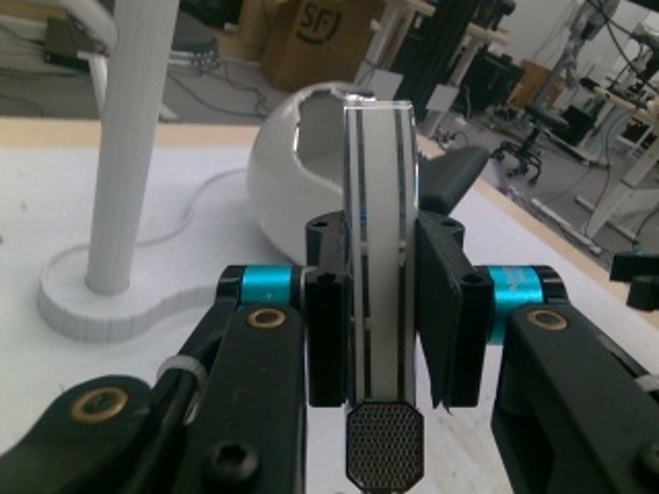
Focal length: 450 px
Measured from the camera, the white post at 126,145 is 18.2 cm away.
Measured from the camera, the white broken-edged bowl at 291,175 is 24.0 cm away.
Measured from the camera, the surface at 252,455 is 4.5 cm away.
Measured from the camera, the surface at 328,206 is 23.6 cm away.
